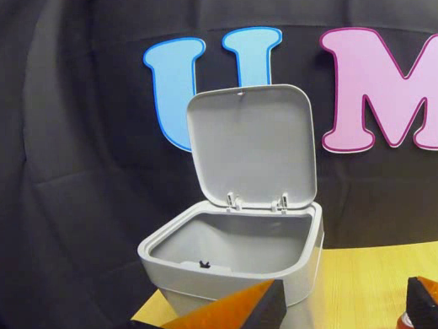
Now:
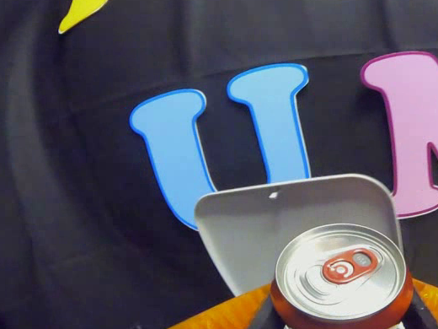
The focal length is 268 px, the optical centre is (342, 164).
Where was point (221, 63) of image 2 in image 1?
[222, 22]
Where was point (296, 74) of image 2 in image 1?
[273, 35]
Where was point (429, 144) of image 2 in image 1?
[365, 96]
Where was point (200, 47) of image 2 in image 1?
[207, 9]
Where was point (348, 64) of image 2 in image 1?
[313, 32]
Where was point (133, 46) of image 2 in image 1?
[155, 3]
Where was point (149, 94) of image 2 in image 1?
[162, 38]
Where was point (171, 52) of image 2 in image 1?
[185, 10]
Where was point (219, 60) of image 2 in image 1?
[220, 19]
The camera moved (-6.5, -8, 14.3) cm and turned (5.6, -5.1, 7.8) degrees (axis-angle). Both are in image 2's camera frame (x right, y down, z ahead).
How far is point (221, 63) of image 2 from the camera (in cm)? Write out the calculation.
Match in image 1: (222, 22)
Lens distortion: too large to triangulate
Estimated depth ≈ 38.0 cm
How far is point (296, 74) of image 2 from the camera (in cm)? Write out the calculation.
Match in image 1: (273, 35)
Lens distortion: too large to triangulate
Estimated depth ≈ 39.3 cm
